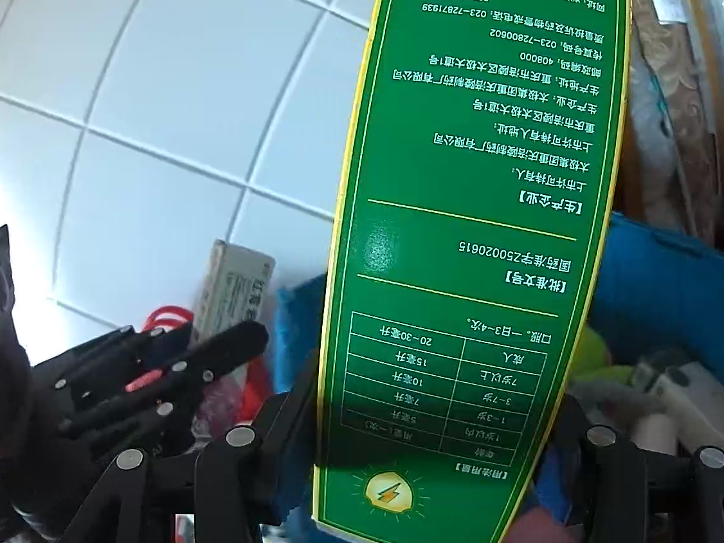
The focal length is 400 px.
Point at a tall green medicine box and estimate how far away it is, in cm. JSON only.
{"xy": [481, 201], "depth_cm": 7.8}
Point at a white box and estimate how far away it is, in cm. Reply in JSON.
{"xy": [233, 284], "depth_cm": 17.6}
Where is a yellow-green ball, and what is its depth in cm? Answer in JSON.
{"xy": [597, 350], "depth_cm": 37.7}
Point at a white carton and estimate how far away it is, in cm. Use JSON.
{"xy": [706, 408], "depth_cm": 24.8}
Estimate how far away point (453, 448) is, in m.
0.087
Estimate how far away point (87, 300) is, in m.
0.685
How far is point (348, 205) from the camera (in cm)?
8.5
